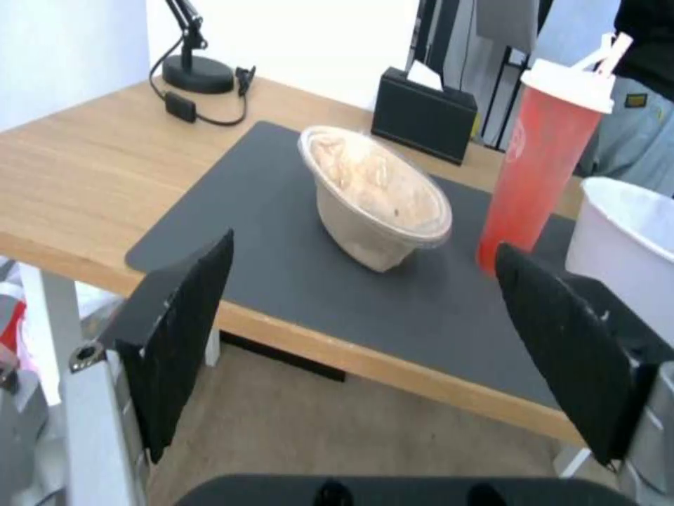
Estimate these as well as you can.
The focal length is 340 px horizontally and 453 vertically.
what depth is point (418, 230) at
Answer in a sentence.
The estimated depth of point (418, 230) from the camera is 32.3 cm.

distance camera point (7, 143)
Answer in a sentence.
Point (7, 143) sits 39.7 cm from the camera.

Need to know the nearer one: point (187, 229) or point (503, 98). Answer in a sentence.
Between point (187, 229) and point (503, 98), the one that comes first in depth is point (187, 229).

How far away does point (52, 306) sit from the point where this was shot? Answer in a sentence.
Point (52, 306) has a depth from the camera of 38.5 cm.

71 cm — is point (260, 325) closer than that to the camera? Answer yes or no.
yes

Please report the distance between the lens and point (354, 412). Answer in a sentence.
From the lens, point (354, 412) is about 117.8 cm away.

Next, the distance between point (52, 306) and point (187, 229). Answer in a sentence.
Measured point to point, point (52, 306) and point (187, 229) are 18.4 cm apart.

